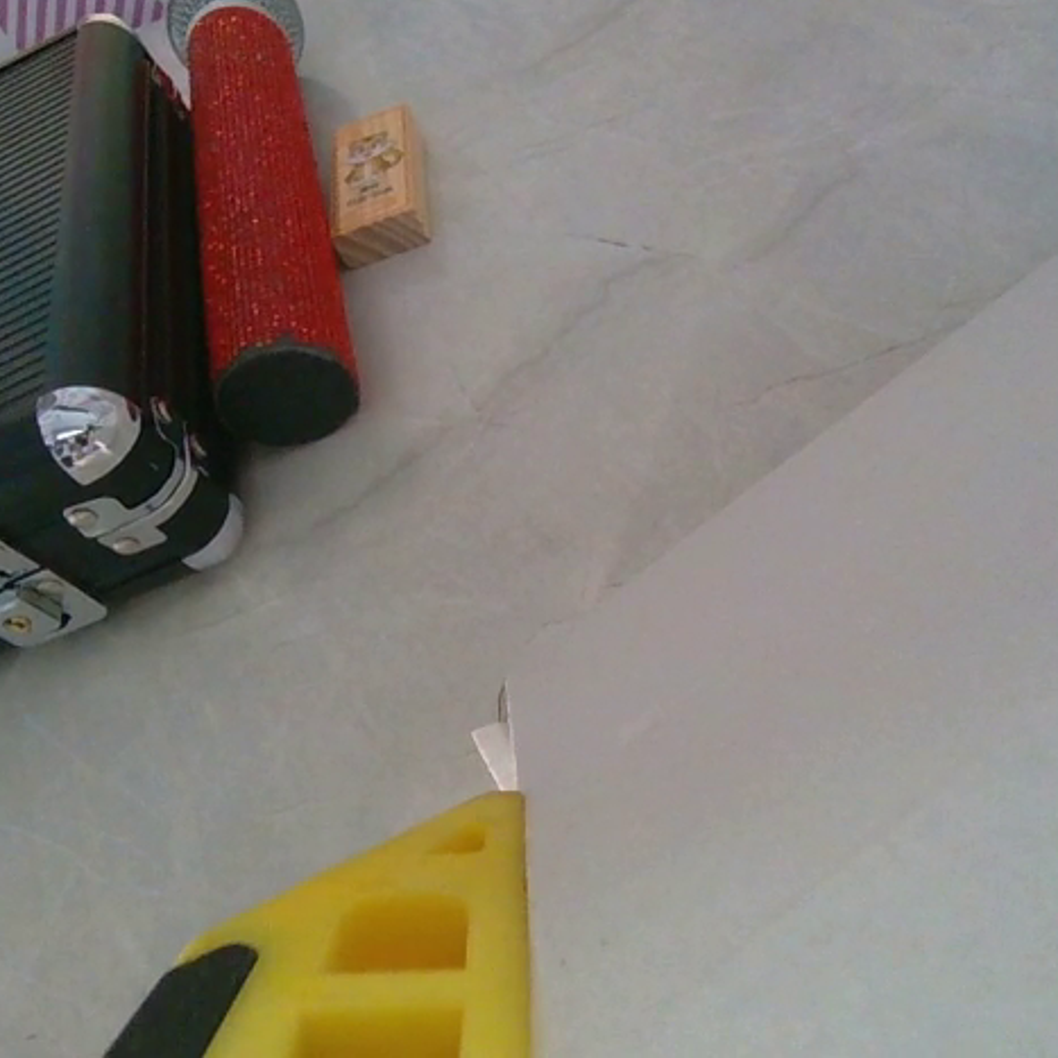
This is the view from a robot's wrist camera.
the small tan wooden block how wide Approx. 1.2 in.
